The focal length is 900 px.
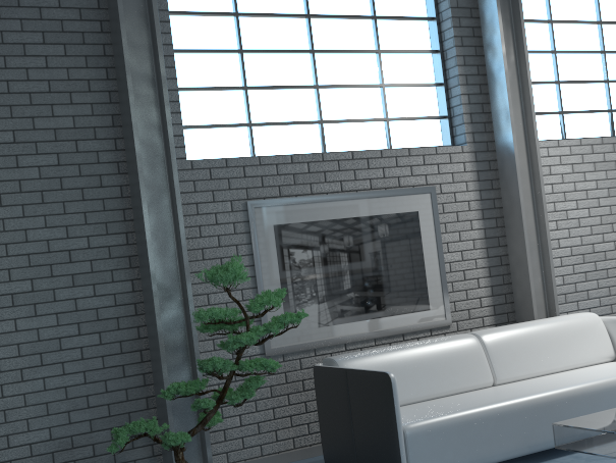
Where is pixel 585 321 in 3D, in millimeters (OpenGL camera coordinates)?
(1892, -614, -6130)

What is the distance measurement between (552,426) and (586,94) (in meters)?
3.49

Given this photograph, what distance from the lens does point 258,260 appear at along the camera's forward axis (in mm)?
5843

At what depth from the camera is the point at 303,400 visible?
592 centimetres

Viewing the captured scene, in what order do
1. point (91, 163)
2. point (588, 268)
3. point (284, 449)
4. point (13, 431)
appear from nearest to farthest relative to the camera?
point (13, 431) < point (91, 163) < point (284, 449) < point (588, 268)

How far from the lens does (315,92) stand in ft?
21.0

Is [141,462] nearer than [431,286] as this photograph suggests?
Yes

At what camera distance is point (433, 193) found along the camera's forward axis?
6522mm

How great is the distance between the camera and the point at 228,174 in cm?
583

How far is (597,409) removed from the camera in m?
5.25

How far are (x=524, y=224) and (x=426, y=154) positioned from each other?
0.87 metres

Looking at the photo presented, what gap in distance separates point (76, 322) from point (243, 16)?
2.37m

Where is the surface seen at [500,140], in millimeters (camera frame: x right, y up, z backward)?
(1412, 667, -6664)

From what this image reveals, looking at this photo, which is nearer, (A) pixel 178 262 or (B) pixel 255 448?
(A) pixel 178 262

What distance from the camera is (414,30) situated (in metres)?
6.84

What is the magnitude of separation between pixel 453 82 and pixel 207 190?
220 cm

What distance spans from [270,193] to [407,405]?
5.43 ft

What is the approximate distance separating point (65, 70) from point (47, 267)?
1175 millimetres

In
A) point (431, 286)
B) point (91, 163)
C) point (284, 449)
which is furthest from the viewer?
point (431, 286)

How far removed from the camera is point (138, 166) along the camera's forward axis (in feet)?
17.2

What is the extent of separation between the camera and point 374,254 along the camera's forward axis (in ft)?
20.5

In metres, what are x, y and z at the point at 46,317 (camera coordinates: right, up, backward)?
(-1.52, -0.50, -5.22)

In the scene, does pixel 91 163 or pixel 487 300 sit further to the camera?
pixel 487 300
